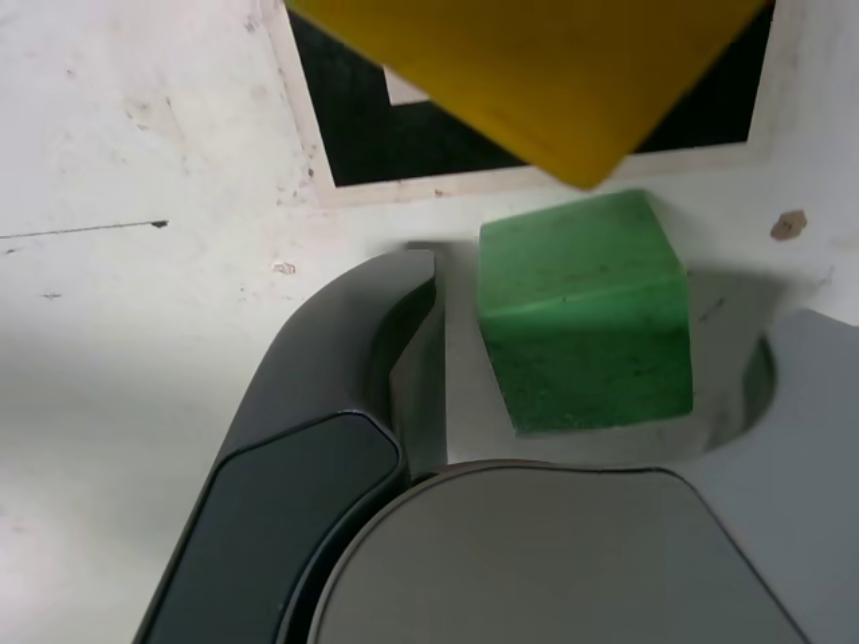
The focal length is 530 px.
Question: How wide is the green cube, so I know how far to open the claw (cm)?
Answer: 3.9 cm or so.

